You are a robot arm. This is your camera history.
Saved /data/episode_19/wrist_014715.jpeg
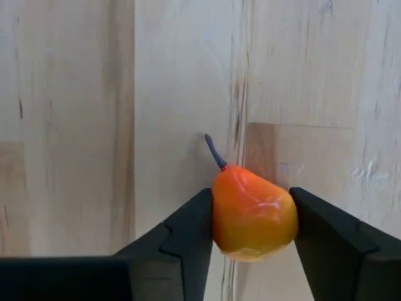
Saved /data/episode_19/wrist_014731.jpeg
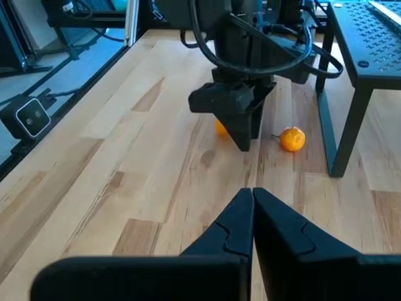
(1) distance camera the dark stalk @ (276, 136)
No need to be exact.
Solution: 37 cm
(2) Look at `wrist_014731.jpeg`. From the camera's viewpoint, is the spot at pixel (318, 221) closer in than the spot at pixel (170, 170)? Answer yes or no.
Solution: yes
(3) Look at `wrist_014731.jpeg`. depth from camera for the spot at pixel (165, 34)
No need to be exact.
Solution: 68 cm
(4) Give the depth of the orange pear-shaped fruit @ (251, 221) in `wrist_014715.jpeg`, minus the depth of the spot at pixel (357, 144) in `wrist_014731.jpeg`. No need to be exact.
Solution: -26 cm
